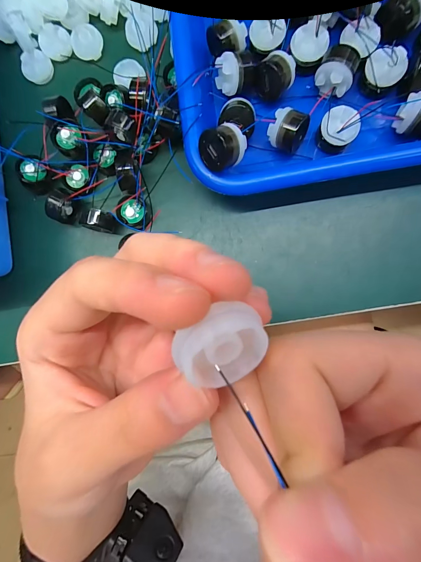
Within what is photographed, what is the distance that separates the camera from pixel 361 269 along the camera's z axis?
0.183 metres

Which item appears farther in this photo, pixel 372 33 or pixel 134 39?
pixel 134 39

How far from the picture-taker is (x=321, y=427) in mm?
61

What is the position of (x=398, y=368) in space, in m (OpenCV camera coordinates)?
(0.046, 0.021, 0.071)

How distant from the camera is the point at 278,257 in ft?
0.612

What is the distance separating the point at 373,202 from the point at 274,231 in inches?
2.45

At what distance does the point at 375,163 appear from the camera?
15.3cm

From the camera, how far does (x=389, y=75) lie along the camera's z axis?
163 millimetres

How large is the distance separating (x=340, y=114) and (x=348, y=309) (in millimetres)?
113

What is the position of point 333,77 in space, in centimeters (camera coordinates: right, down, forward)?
(7.0, -11.5, 16.5)

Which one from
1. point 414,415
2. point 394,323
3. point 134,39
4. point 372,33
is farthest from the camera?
point 394,323

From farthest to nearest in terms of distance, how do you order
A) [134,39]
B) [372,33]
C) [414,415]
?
[134,39] > [372,33] > [414,415]

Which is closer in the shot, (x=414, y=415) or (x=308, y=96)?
(x=414, y=415)

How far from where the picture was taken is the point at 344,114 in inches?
6.47

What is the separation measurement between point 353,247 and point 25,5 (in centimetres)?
26.7

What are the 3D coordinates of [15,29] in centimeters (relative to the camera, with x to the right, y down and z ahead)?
(-13.0, -16.7, 19.4)

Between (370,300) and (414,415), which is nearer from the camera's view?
(414,415)

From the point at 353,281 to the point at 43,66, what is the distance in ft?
0.845

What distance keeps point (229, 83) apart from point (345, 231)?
4.45 inches

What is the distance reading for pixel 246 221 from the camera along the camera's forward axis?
190 millimetres

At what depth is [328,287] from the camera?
0.182 m

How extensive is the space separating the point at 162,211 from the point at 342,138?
0.117 m

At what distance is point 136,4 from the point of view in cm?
19.6
